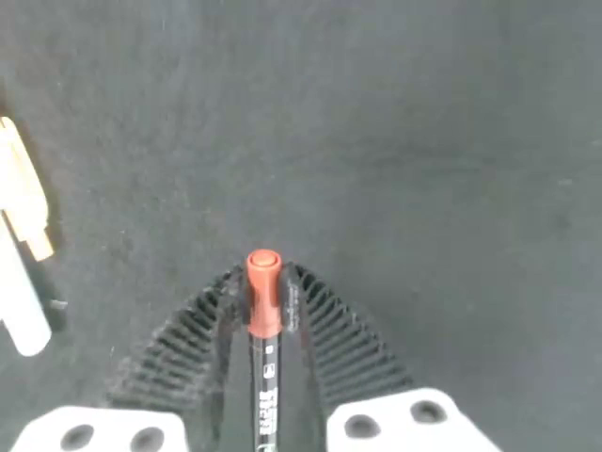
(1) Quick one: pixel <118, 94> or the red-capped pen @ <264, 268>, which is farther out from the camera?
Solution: Pixel <118, 94>.
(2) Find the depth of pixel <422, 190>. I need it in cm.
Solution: 21.2 cm.
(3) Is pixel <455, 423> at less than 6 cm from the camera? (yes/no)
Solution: No.
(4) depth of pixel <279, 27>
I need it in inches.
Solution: 7.4 in.
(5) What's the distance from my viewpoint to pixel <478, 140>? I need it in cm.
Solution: 21.4 cm.
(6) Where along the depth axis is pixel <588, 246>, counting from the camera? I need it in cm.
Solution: 23.4 cm.
